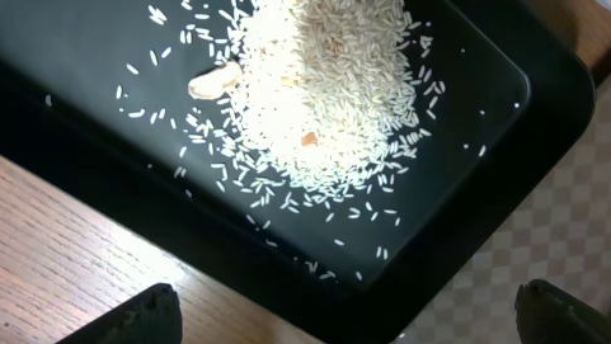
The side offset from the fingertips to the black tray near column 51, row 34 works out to 139 mm to the left.
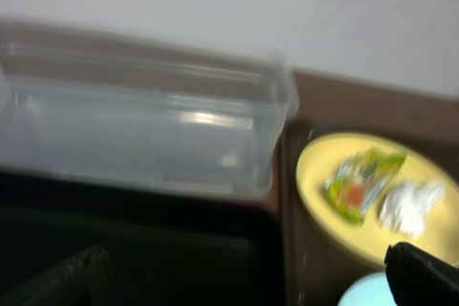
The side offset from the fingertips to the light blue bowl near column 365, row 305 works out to 87 mm to the right.
